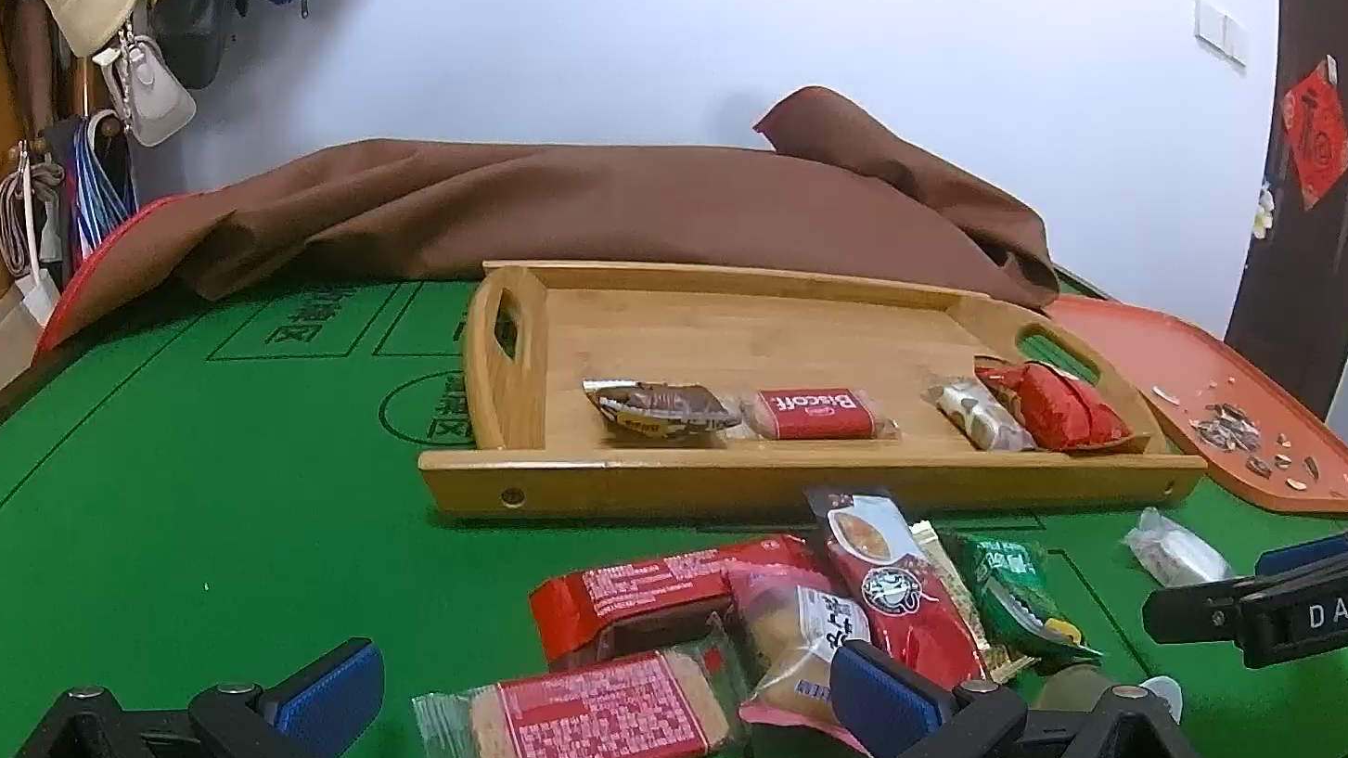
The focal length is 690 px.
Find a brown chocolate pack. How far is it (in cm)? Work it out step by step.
Pixel: (661, 412)
Edge pixels: (595, 405), (738, 416)
Span in pixels = √((738 - 595)² + (416 - 405)²) = 143 px
Physical span ≈ 5.7 cm
Depth = focal length × physical span / span in pixels = 690 × 5.7 / 143 = 27.5 cm
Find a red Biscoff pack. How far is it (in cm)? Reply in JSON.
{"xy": [810, 415], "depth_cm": 29.2}
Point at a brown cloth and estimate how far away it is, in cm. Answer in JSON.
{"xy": [570, 198], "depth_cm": 47.9}
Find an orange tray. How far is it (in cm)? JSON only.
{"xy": [1173, 365], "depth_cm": 46.0}
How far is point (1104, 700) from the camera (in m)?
0.080
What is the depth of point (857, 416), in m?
0.293
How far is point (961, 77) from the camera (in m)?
0.859
